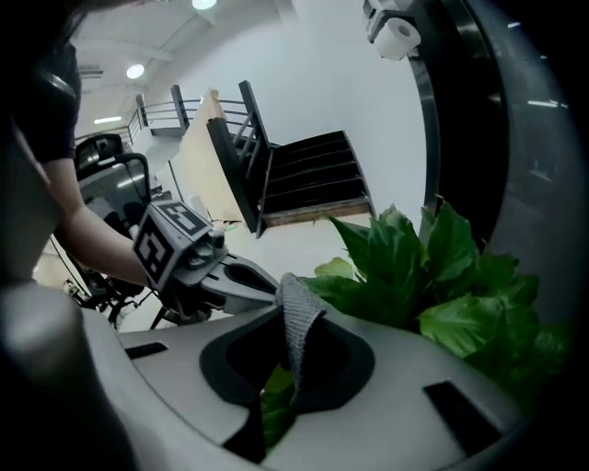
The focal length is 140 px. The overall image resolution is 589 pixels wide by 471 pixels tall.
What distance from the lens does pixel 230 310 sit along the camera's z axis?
0.133m

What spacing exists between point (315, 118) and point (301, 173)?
1.381m

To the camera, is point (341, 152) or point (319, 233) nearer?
point (319, 233)

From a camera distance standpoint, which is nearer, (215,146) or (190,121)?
(215,146)

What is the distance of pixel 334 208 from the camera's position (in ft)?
4.141

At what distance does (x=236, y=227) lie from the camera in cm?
185.3

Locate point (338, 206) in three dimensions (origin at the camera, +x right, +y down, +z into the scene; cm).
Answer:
(40.7, -25.9, 124.7)

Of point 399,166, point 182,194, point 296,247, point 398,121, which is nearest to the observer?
point 398,121

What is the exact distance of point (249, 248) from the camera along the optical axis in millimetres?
1333

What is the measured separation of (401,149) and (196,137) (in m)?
2.384

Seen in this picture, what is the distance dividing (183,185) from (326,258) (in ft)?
11.124

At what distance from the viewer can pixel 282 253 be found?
1.123 metres

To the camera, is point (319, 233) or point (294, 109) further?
point (294, 109)

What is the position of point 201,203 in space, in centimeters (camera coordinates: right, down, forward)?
(-121.4, -39.7, 158.8)

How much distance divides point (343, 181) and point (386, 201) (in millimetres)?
610

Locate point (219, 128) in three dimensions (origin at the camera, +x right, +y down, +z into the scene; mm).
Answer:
(-705, -997, 1025)

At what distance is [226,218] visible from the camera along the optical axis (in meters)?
2.172

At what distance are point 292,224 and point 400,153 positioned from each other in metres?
1.111

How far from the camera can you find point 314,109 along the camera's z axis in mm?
1896

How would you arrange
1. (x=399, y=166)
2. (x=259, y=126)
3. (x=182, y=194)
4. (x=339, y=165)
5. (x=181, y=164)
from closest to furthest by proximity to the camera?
(x=399, y=166)
(x=339, y=165)
(x=259, y=126)
(x=181, y=164)
(x=182, y=194)

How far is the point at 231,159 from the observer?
120.4 centimetres

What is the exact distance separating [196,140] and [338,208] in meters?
2.164

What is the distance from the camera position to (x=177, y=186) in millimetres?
2667
